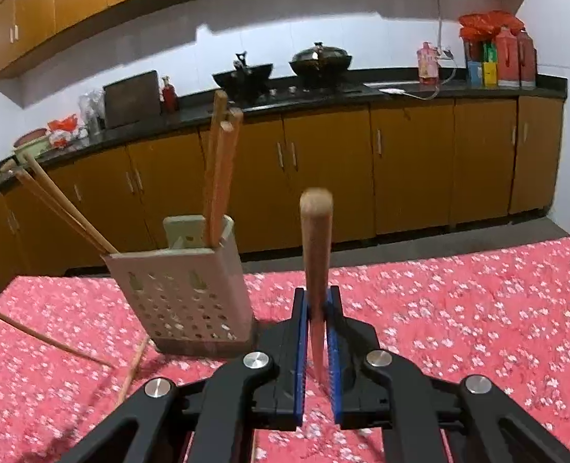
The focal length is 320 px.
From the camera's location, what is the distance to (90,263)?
68.14 inches

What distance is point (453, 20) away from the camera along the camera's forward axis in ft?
4.901

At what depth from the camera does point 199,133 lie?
4.464 ft

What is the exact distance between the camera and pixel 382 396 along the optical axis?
0.069m

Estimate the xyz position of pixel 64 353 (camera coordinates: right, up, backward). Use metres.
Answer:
(-0.319, -0.175, -0.353)

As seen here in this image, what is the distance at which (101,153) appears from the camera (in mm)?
1403

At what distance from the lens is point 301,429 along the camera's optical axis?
248mm

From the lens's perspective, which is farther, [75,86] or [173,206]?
[75,86]

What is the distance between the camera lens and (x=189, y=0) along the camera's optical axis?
59.96 inches

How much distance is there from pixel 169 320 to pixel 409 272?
31.8 cm

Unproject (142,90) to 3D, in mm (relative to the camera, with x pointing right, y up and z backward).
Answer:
(-927, 874, -1750)

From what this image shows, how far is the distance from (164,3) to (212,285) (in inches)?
76.98

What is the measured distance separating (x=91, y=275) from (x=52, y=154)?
795 millimetres

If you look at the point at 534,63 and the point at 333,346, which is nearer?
the point at 333,346

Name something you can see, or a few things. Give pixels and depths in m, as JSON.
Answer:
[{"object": "holder", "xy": [193, 302], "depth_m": 0.302}]

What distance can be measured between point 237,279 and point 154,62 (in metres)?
1.957

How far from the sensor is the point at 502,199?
4.775 feet

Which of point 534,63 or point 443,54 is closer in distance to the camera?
point 534,63
